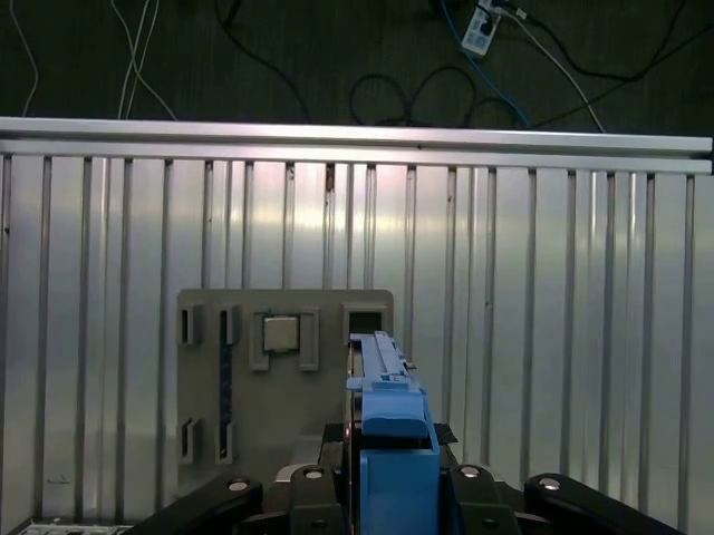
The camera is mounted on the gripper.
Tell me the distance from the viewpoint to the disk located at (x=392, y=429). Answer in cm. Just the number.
12.6
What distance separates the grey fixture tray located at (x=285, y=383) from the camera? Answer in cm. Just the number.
42.4
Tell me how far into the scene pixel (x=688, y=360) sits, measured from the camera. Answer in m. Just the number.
0.436
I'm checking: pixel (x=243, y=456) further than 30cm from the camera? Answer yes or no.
Yes.
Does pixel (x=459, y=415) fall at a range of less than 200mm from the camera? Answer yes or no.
No.
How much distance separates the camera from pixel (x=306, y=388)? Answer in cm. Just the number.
42.4
